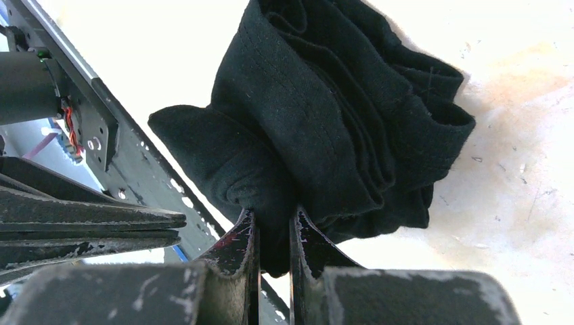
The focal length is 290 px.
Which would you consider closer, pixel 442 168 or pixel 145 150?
pixel 442 168

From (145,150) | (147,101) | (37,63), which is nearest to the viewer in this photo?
(147,101)

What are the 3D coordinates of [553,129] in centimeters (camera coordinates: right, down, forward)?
(7.8, -1.0, 8.5)

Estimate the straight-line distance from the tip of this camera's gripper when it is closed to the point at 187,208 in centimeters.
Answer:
11.1

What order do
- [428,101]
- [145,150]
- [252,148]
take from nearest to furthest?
[428,101] < [252,148] < [145,150]

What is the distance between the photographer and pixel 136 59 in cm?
20.7

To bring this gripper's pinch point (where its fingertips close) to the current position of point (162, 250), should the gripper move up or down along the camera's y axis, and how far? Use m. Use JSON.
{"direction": "down", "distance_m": 0.061}

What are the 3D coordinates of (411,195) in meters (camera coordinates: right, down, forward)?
(0.047, 0.012, 0.110)

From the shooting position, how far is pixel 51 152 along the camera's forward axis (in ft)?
1.312

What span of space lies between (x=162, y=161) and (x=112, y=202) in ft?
0.412

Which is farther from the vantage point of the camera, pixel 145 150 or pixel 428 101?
pixel 145 150

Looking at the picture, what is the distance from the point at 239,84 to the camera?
0.401 ft

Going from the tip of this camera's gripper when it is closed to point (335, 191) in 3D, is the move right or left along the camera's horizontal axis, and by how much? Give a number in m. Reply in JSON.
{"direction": "right", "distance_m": 0.022}

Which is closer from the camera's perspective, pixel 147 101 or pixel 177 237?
pixel 177 237

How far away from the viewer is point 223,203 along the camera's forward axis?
5.08 inches

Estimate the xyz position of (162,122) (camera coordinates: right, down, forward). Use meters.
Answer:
(-0.054, -0.018, 0.126)

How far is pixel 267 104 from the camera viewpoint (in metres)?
0.117

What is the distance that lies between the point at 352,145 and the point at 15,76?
0.306 metres

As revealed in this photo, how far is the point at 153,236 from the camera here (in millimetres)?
98

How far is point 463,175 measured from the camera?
0.104 metres

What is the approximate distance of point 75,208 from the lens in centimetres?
8.4

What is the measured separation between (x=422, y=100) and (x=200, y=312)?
92mm

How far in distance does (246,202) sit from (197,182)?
26 millimetres

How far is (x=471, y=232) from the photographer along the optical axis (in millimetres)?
109

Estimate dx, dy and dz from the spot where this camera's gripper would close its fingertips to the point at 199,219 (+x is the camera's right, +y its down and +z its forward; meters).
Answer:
(-0.063, 0.021, 0.075)

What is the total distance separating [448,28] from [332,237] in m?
0.092

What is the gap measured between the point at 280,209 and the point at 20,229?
7.8 cm
